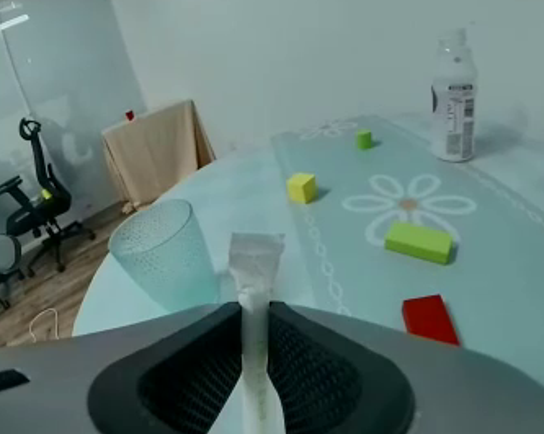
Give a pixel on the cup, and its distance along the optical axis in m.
x=164, y=252, 0.17 m
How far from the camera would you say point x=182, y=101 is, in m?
Around 1.82 m.
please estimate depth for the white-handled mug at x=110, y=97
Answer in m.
I can't find the white-handled mug in this picture.
